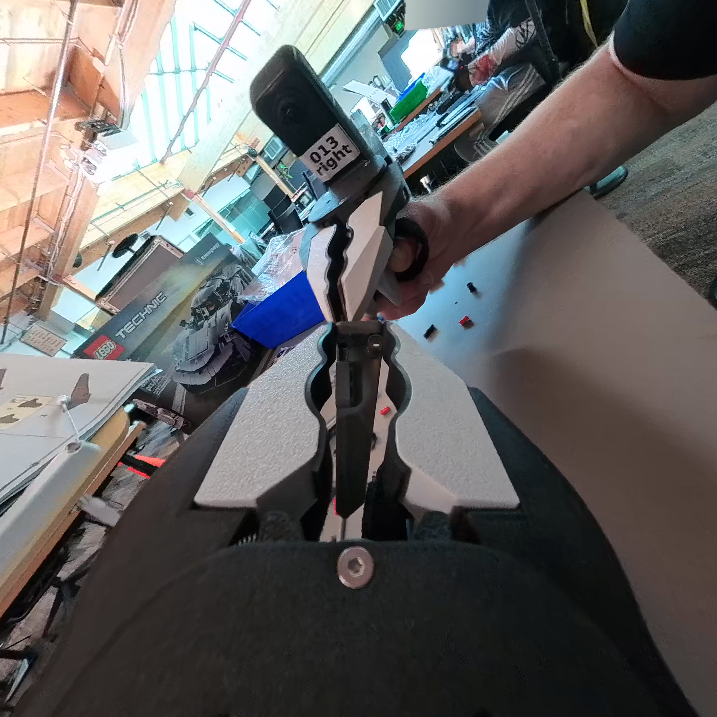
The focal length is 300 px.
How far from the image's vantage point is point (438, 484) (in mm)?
66

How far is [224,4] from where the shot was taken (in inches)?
171.78

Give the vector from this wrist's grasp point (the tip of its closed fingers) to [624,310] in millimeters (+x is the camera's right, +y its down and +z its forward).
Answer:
(175, -16, 46)

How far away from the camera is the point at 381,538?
0.659ft

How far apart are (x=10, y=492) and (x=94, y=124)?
16.854ft

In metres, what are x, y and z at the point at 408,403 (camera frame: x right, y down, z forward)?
(0.015, 0.013, 0.088)

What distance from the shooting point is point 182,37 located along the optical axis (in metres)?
4.222

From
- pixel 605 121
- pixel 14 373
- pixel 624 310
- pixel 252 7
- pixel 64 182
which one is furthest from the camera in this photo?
pixel 252 7

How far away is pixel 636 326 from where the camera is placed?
0.613ft

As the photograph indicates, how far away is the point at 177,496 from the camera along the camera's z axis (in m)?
0.064

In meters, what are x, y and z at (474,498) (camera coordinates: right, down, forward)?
(0.024, 0.029, 0.063)

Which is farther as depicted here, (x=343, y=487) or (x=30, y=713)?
(x=343, y=487)

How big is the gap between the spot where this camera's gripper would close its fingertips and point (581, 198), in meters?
0.302

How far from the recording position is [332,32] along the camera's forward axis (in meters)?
4.890

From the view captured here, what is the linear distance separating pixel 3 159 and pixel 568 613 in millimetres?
6058

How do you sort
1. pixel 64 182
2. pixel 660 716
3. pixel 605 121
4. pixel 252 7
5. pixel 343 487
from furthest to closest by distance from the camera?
pixel 252 7 → pixel 64 182 → pixel 605 121 → pixel 343 487 → pixel 660 716

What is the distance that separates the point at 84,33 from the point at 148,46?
654mm

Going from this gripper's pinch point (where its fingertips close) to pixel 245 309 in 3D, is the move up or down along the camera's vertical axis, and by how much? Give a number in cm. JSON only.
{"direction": "up", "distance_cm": 9.9}

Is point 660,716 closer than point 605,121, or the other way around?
point 660,716

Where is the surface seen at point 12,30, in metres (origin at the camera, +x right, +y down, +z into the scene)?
(-3.110, -2.945, 2.701)

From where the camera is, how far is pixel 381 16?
4.633 metres

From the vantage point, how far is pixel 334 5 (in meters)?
4.709

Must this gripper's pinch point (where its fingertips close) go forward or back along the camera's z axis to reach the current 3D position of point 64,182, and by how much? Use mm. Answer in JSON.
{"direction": "forward", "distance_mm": 4209}

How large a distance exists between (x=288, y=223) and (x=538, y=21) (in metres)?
1.803

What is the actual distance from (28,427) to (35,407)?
0.035m

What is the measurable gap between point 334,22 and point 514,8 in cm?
539.3

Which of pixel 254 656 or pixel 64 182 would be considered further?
pixel 64 182
